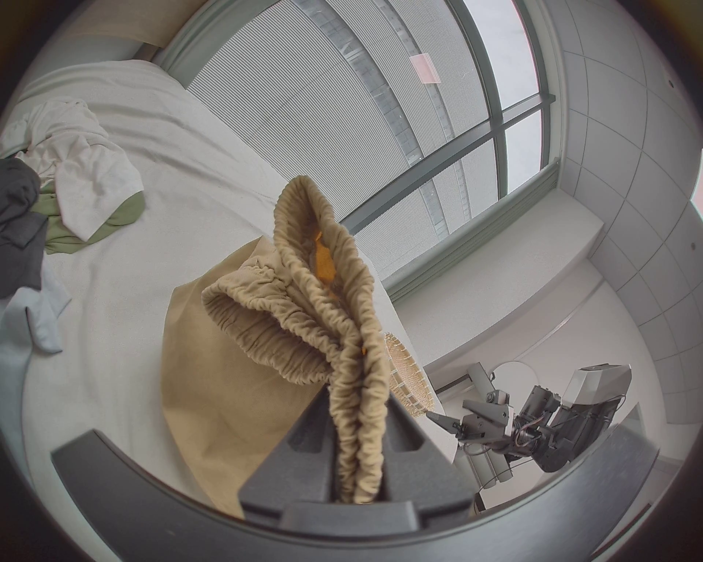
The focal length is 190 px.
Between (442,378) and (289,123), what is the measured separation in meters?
2.883

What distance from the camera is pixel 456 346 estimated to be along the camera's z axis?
5.571 feet

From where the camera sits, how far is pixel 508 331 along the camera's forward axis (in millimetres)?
1870

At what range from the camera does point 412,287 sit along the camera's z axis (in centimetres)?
199.2

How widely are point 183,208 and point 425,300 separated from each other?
2.090 metres

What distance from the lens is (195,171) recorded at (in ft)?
1.025

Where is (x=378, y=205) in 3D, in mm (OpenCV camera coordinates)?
(202, -558, 1321)

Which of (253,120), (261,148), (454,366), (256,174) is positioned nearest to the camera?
(256,174)

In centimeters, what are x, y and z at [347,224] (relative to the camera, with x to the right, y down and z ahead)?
(-2.3, -42.9, 139.1)

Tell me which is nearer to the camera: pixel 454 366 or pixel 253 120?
pixel 253 120

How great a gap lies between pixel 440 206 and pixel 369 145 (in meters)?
0.827

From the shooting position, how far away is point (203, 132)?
0.418 meters

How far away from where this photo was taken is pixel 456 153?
1115 millimetres

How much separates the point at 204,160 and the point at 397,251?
1.606 m

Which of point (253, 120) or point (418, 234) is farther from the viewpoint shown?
point (418, 234)

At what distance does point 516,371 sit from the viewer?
168.7cm

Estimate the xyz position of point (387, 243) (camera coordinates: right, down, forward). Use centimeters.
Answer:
(31.8, -33.3, 162.5)

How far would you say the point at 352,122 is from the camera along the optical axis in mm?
927

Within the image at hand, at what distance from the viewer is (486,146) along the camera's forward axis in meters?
1.166

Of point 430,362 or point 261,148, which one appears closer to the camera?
point 261,148

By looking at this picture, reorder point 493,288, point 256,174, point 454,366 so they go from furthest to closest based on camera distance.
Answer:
point 454,366 → point 493,288 → point 256,174

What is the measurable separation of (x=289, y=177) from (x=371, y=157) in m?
0.558

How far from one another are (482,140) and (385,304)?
1462mm
